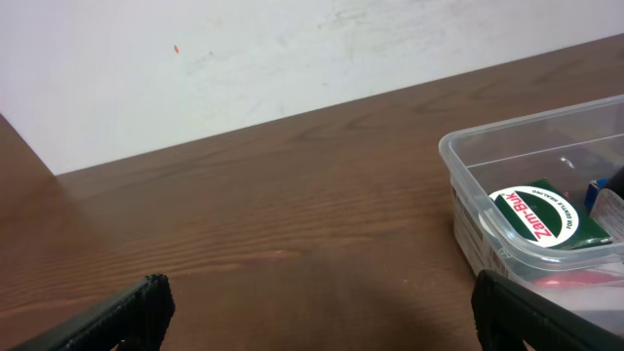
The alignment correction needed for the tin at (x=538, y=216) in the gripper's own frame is 15.0 cm to the right and 4.4 cm down.
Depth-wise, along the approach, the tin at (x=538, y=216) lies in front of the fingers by 10.6 cm.
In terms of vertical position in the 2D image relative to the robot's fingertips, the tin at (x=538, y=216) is further up.
